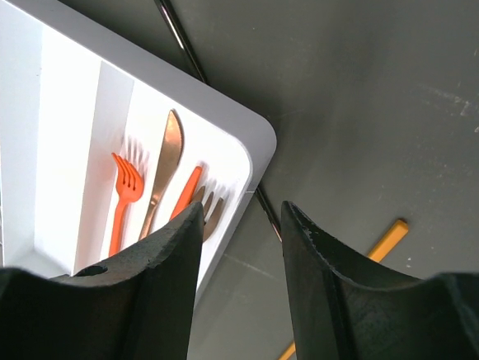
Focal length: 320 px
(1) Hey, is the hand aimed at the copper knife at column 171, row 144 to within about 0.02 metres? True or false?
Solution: false
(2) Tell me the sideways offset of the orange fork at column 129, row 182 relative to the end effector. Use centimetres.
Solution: left 8.5 centimetres
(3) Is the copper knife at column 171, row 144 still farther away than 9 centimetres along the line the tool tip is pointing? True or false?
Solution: false
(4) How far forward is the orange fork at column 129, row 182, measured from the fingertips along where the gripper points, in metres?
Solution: 0.063 metres
